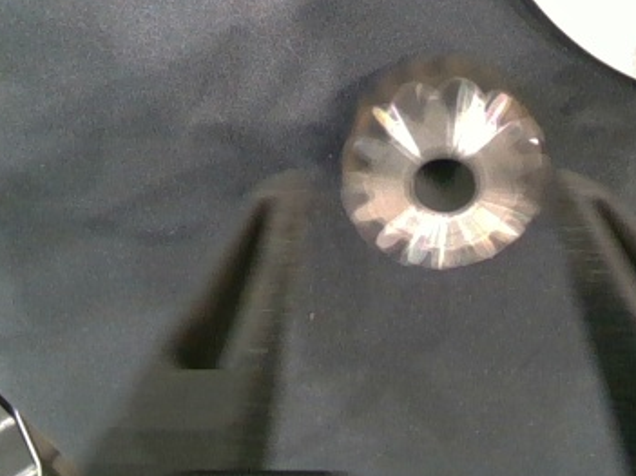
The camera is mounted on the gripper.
The span of the smaller gear from edge to edge is 0.039 m.
The camera is separated from the smaller gear by 0.115 m.
